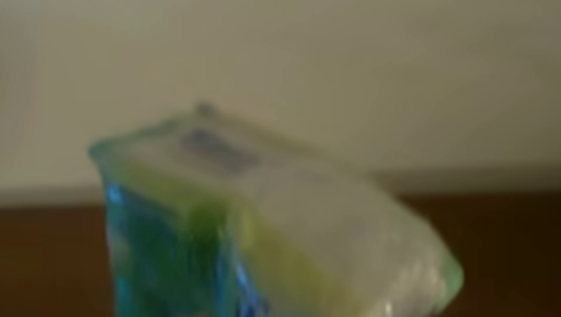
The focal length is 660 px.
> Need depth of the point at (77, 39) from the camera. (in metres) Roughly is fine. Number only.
0.22
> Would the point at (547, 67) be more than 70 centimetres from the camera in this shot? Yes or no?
no
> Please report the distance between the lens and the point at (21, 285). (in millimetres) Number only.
291
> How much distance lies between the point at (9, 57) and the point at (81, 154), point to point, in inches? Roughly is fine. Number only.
3
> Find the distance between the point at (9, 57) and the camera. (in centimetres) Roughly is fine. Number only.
22
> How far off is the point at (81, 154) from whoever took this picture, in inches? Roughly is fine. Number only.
11
